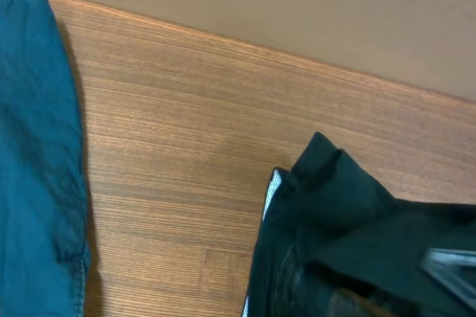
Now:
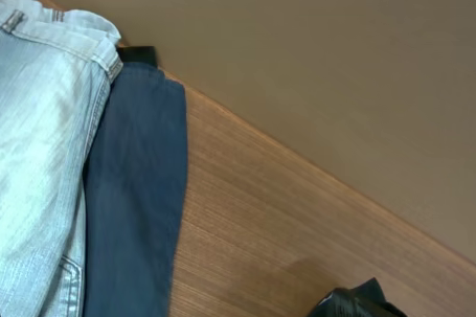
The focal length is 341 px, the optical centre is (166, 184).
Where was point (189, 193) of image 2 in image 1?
[89, 104]
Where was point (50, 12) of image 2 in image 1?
out of view
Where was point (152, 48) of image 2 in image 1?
out of view
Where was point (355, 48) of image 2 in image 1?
out of view
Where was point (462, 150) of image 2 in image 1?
out of view
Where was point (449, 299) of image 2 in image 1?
[401, 132]
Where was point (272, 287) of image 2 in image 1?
[202, 172]
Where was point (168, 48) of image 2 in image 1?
out of view
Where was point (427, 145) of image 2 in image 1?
out of view
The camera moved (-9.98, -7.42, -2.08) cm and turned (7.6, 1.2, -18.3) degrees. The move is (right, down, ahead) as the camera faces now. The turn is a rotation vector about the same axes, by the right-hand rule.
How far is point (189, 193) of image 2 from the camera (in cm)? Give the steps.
Match in image 1: (89, 104)
Lens distortion: small
Without the rotation = (89, 104) rotated by (-7.6, -1.2, 18.3) degrees = (105, 129)
Disparity in x = 105 − 189 = -84 px
Pixels from centre = 105 − 166 = -61 px
Depth = (focal length × move right − pixels from centre × move ahead) / disparity = (341 × (-9.98) − (-61) × (-2.08)) / (-84) = (-3403.18 − 126.88) / (-84) = -3530.06 / (-84) = 42.0 cm
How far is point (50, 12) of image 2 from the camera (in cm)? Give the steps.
Match in image 1: out of view, so can't triangulate
Estimated depth ≈ 43.4 cm
